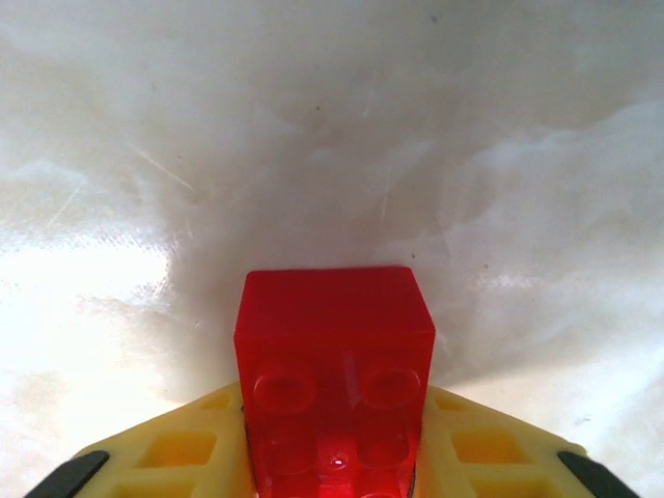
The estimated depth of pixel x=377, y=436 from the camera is 2.9 in.
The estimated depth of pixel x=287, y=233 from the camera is 3.0 in.
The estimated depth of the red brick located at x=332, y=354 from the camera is 2.6 in.
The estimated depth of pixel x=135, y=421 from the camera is 3.8 in.
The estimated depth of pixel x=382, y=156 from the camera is 2.7 in.
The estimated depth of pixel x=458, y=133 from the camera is 2.7 in.
